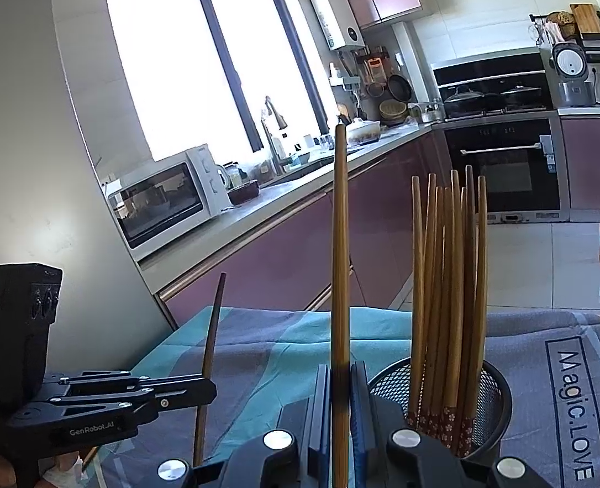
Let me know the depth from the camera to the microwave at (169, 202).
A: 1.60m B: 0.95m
B: 0.95m
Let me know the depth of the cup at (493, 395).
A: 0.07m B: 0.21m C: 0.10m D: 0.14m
D: 0.14m
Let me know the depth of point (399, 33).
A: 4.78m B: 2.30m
B: 2.30m
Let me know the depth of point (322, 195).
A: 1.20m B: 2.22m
A: 1.20m
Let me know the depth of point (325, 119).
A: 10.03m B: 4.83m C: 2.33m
C: 2.33m
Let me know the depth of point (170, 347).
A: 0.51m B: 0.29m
A: 0.51m
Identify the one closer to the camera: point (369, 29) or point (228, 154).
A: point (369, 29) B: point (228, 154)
B: point (228, 154)
